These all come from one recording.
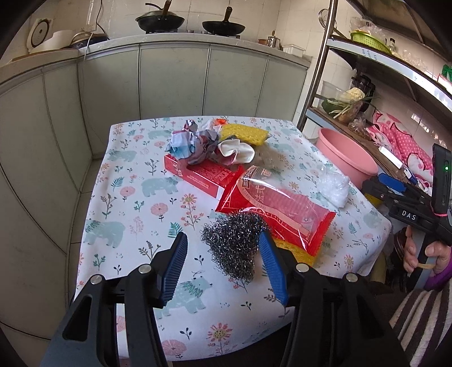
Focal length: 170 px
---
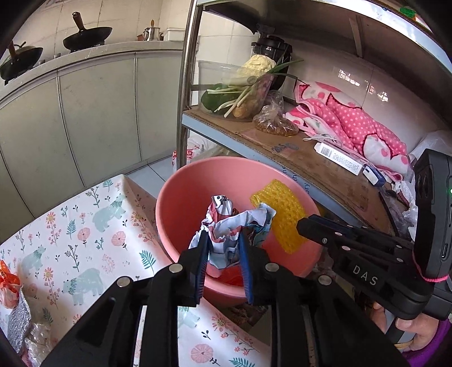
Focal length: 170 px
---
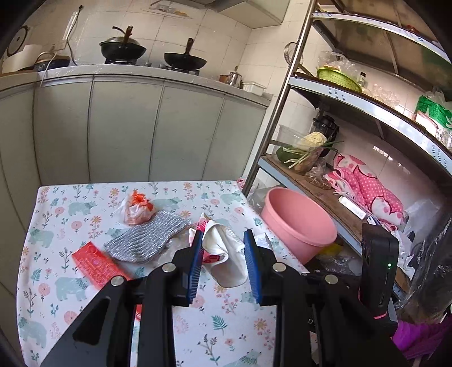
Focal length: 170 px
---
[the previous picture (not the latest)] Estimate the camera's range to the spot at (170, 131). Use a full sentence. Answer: The depth of the spot at (170, 131) is 1029 mm.
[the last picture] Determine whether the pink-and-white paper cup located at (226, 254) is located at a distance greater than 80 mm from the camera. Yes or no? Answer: yes
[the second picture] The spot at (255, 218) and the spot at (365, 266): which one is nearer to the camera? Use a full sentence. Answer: Comparing the spot at (255, 218) and the spot at (365, 266), the smaller distance from the camera belongs to the spot at (365, 266).
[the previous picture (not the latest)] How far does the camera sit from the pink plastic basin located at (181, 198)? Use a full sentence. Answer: Relative to the camera, the pink plastic basin located at (181, 198) sits at a depth of 246 mm.
